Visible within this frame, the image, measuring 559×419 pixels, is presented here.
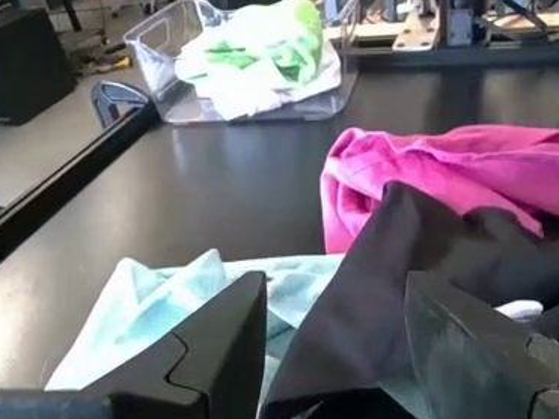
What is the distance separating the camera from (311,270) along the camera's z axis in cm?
30.9

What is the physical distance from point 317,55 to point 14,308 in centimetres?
36.8

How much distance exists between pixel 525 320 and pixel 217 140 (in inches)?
16.16

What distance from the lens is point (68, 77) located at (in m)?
3.637

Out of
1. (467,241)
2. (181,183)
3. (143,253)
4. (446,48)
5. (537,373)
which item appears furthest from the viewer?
(446,48)

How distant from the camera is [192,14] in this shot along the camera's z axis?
2.064 feet

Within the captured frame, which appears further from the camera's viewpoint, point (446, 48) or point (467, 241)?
point (446, 48)

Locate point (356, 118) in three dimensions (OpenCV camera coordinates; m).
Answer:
(0.084, -0.099, 0.531)

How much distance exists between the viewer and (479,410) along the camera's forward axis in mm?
72

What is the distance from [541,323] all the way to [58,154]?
2.965 meters

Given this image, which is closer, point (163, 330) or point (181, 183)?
point (163, 330)

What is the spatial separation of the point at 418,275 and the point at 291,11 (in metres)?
0.476

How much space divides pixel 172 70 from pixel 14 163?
8.661 ft

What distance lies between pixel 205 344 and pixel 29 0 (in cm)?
441.7

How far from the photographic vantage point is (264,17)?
523mm

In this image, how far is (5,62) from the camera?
10.644 ft

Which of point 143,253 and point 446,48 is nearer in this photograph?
point 143,253

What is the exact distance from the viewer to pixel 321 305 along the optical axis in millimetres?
239

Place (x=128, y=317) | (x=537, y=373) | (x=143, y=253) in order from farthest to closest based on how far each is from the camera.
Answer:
1. (x=143, y=253)
2. (x=128, y=317)
3. (x=537, y=373)

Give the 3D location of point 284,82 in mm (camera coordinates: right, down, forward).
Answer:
(6, -138, 531)

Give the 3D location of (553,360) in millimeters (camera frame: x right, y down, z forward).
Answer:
(38, 21, 65)

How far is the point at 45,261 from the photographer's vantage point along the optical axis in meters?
0.419

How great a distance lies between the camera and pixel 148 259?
0.394m
